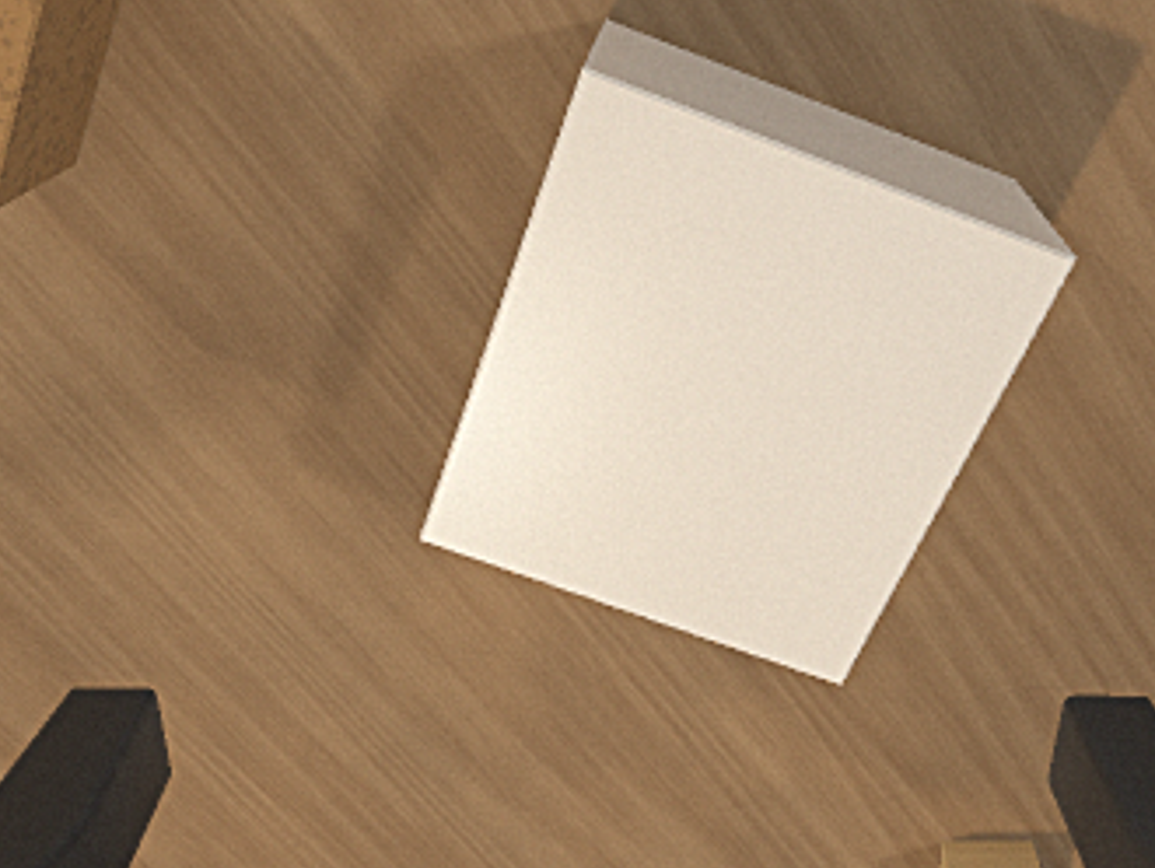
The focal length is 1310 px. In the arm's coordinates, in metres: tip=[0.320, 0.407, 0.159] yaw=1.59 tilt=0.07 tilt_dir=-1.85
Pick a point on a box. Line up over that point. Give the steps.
Box: pixel (740, 355)
Where the gripper would land: (659, 300)
Error right in the image ~ 0.016 m
Error up in the image ~ -0.009 m
Image right, in the arm's axes = (cos(yaw), sin(yaw)) = (cos(1.59), sin(1.59)) = (-0.019, 1.000)
Image up, in the arm's axes = (-sin(yaw), cos(yaw)) = (-1.000, -0.019)
Move = error right * image right + error up * image up = 0.016 * (-0.019, 1.000) + (-0.009) * (-1.000, -0.019) = (0.009, 0.016) m
New position = tip + move = (0.320, 0.407) + (0.009, 0.016) = (0.329, 0.423) m
Distance to move = sqrt(0.009**2 + 0.016**2) = 0.018 m
Lined up before moving (within 0.02 m)? 0.018 < 0.02, so yes
